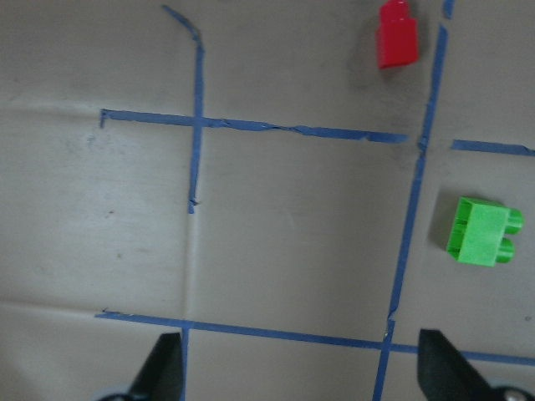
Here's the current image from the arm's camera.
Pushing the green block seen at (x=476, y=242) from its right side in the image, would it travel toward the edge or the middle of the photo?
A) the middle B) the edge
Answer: A)
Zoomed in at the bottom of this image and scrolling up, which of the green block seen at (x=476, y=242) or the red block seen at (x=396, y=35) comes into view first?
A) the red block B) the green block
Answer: B)
